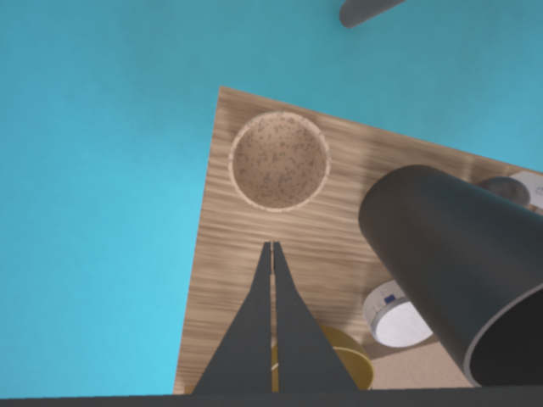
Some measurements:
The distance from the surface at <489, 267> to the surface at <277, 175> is 15.6 cm.
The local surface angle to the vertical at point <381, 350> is 0 deg.
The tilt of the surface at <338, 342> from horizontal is 84 deg.
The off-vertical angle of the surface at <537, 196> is 0 deg.
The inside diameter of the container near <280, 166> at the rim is 7.2 cm.
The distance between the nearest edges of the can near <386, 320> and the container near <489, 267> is 3.9 cm.
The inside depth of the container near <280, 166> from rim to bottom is 2.9 cm.
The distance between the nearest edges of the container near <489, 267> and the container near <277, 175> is 6.1 cm.
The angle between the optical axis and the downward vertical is 26 deg.
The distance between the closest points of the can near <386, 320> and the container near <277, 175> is 16.5 cm.
